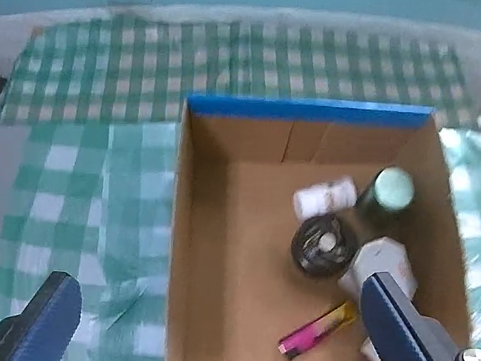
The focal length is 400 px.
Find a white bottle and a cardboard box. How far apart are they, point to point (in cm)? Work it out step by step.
White bottle: pixel (322, 197), depth ≈ 37.4 cm
Cardboard box: pixel (221, 313), depth ≈ 35.7 cm
Offset in the image plane ≈ 14.5 cm
Depth offset = 37.4 − 35.7 = 1.7 cm
Straight-line distance = √(offset in the image plane² + depth offset²) = √(14.5² + 1.7²) = 14.6 cm
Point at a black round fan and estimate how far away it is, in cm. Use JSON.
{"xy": [319, 245], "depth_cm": 35.7}
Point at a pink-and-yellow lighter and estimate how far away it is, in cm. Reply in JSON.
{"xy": [316, 330], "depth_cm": 34.0}
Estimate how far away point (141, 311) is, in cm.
35.8
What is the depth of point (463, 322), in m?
0.250
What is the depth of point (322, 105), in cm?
32.4
